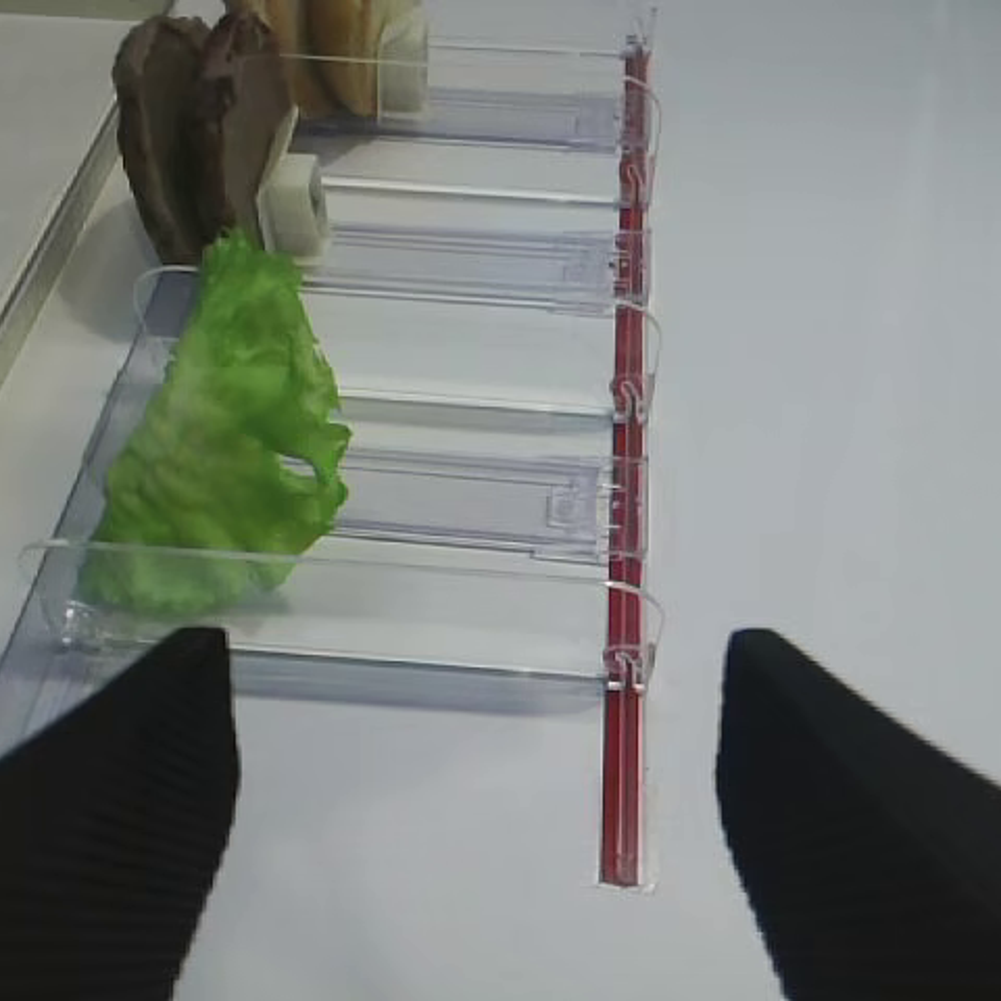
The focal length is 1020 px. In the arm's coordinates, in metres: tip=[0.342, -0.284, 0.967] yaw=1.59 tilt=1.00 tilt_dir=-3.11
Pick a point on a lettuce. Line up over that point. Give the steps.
Lettuce: pixel (245, 401)
Spot straight below the gripper: (493, 953)
Error right in the picture ≈ -0.067 m
Error up in the picture ≈ 0.127 m
Picture right, in the arm's axes = (cos(yaw), sin(yaw)) = (cos(1.59), sin(1.59)) = (-0.019, 1.000)
Picture up, in the arm's axes = (-sin(yaw), cos(yaw)) = (-1.000, -0.019)
Move = error right × picture right + error up × picture up = -0.067 × (-0.019, 1.000) + 0.127 × (-1.000, -0.019) = (-0.126, -0.069) m
Goal = tip + move = (0.342, -0.284) + (-0.126, -0.069) = (0.216, -0.353) m
Distance to move = √((-0.126)² + (-0.069)²) = 0.144 m
Lined up already (within 0.02 m)? 0.144 ≥ 0.02, so no
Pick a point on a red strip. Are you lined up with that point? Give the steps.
Red strip: pixel (620, 808)
Spot straight below the gripper: (493, 953)
Error right in the picture ≈ 0.036 m
Error up in the picture ≈ 0.036 m
Picture right, in the arm's axes = (cos(yaw), sin(yaw)) = (cos(1.59), sin(1.59)) = (-0.019, 1.000)
Picture up, in the arm's axes = (-sin(yaw), cos(yaw)) = (-1.000, -0.019)
Move = error right × picture right + error up × picture up = 0.036 × (-0.019, 1.000) + 0.036 × (-1.000, -0.019) = (-0.037, 0.035) m
Goal = tip + move = (0.342, -0.284) + (-0.037, 0.035) = (0.305, -0.249) m
Distance to move = √((-0.037)² + 0.035²) = 0.051 m
Lined up (within 0.02 m)? 0.051 ≥ 0.02, so no
